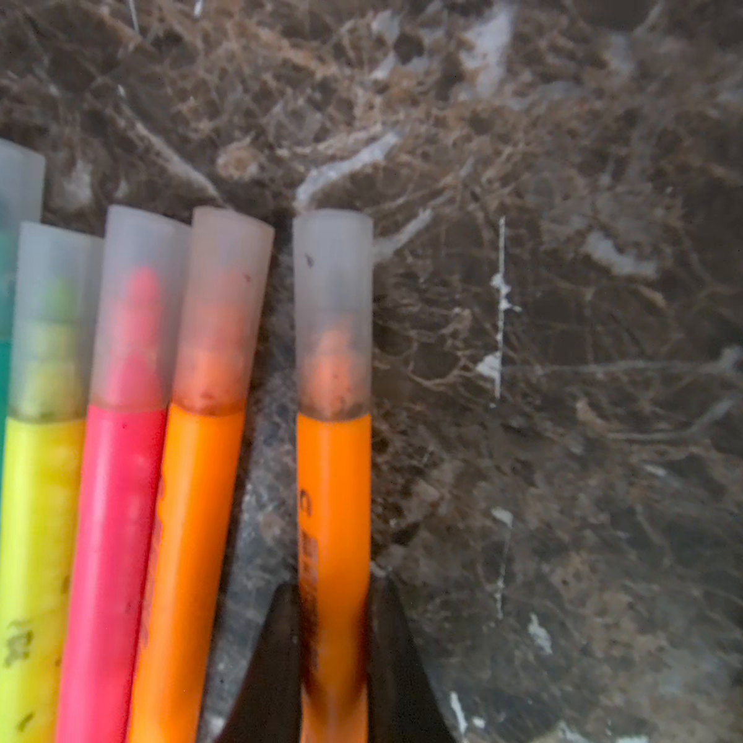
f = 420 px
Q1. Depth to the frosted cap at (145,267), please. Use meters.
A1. around 0.080 m

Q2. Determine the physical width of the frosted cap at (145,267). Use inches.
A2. around 0.6 in

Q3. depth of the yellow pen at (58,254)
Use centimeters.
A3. around 7.9 cm

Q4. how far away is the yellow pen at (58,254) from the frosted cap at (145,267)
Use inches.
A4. around 0.6 in

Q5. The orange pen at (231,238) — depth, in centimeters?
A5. around 7.9 cm

